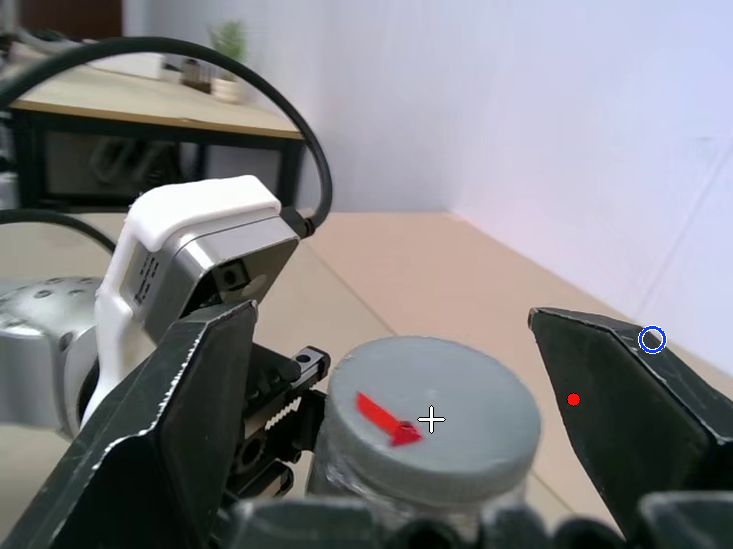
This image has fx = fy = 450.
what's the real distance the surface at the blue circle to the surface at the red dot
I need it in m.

0.019 metres

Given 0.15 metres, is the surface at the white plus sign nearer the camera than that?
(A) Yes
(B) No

A

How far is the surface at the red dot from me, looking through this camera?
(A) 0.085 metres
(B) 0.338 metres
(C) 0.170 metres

A

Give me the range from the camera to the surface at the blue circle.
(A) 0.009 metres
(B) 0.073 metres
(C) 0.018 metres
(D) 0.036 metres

B

